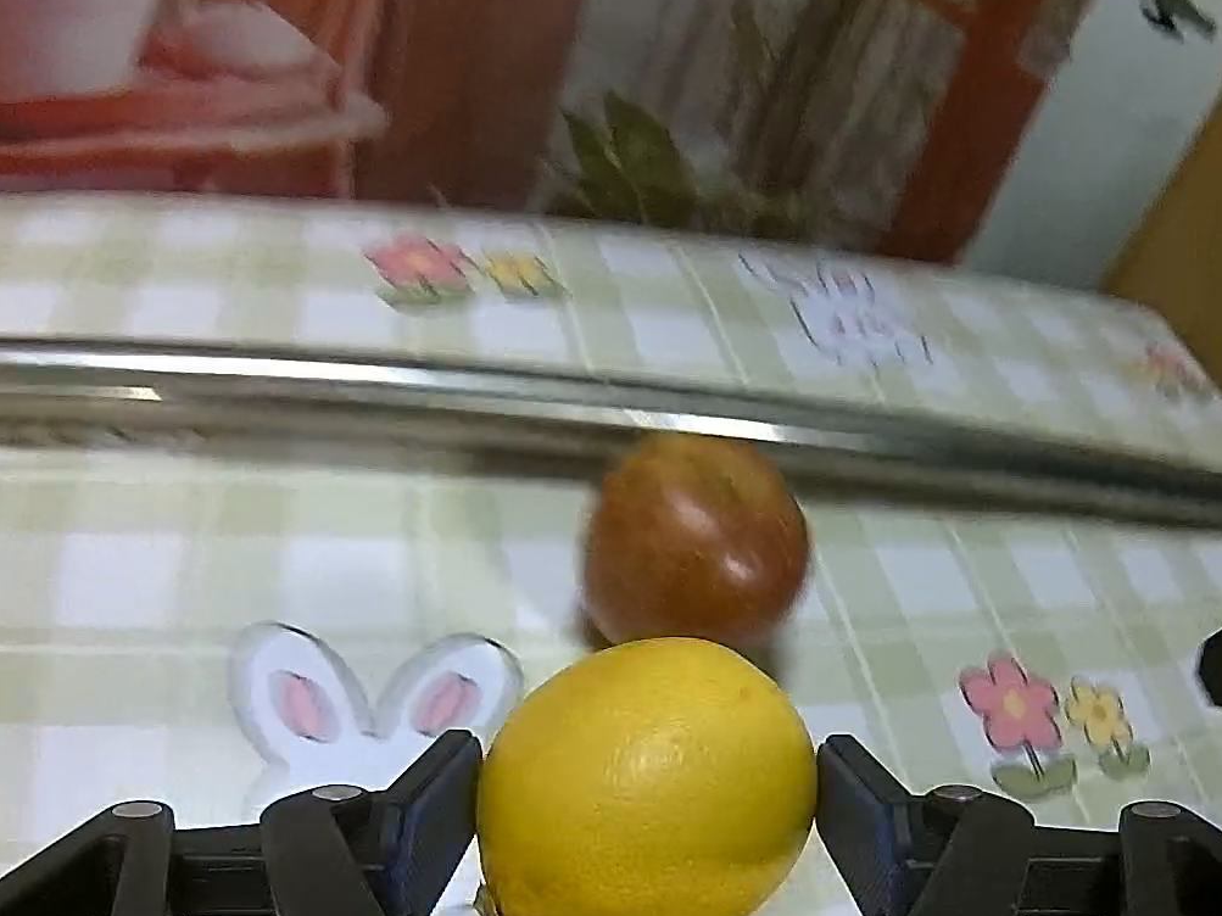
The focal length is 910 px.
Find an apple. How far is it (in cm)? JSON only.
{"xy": [697, 534], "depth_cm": 21.9}
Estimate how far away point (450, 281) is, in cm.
34.7
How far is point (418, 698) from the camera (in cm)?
22.4
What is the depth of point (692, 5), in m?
0.510
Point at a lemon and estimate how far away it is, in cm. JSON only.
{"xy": [649, 787], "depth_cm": 12.4}
